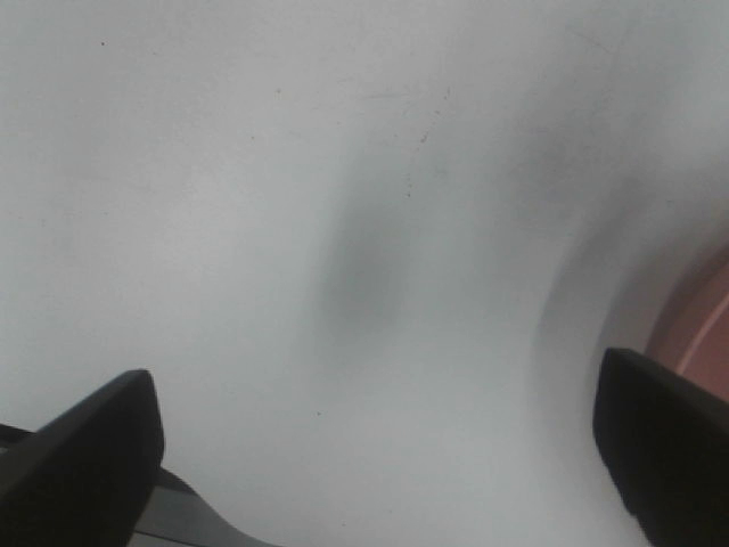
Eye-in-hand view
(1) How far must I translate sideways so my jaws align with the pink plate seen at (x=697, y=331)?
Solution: 130 millimeters to the right.
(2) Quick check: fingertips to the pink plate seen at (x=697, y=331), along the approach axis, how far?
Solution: 92 millimeters.
